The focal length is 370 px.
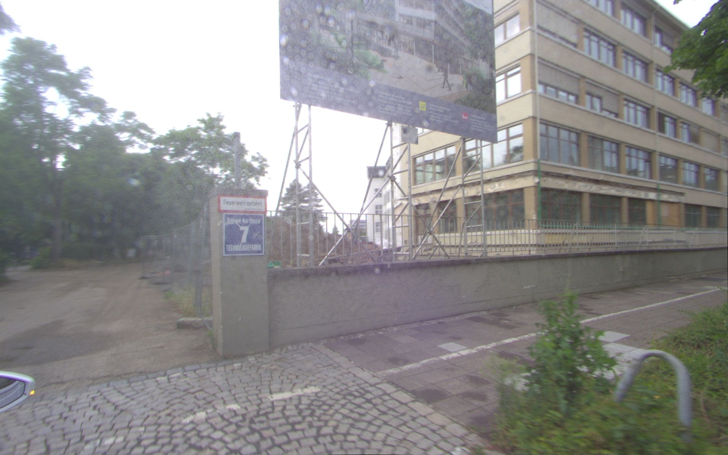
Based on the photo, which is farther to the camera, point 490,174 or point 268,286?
point 490,174

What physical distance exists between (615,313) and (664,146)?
3600cm

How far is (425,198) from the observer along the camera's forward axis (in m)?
31.4

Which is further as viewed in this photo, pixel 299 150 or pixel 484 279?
pixel 484 279

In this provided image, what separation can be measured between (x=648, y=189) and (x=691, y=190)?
364 inches

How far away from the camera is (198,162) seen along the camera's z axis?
2885cm

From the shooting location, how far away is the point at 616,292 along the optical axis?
30.8ft

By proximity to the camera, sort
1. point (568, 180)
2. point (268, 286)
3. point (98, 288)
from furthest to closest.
point (568, 180) > point (98, 288) > point (268, 286)

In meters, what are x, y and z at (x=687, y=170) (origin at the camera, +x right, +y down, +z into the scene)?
(32.36, -6.14, 37.22)

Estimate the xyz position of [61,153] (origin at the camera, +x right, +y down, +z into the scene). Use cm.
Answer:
(-1834, -471, 2254)

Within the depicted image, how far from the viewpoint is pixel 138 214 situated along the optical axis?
119 feet

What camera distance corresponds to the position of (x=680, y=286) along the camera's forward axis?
10465 mm

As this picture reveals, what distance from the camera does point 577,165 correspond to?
87.4 ft

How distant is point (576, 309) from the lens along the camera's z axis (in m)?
7.14

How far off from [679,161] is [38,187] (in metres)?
52.6

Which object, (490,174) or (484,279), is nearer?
(484,279)

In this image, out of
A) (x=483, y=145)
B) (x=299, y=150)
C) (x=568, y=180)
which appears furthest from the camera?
(x=568, y=180)

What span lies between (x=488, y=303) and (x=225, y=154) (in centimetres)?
2751

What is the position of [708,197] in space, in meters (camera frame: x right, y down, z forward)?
(36.33, -3.71, 39.26)

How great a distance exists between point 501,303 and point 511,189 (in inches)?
751

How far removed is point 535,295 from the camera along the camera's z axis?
7.84 metres

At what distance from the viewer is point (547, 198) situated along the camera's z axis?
24215mm

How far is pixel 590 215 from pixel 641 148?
1034 cm
